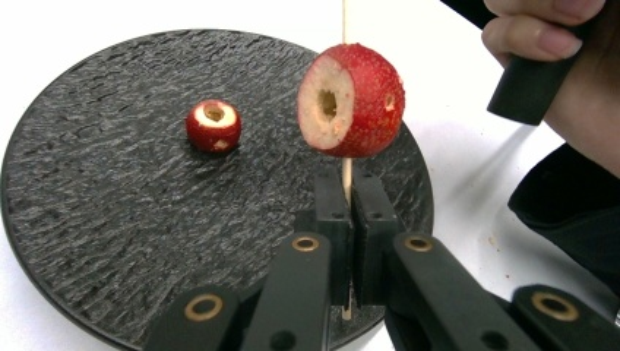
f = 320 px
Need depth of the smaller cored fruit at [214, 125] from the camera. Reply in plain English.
Approximately 16.2 cm.
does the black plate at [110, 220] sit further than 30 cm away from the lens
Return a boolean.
false
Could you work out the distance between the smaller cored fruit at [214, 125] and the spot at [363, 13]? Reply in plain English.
approx 27.0 cm
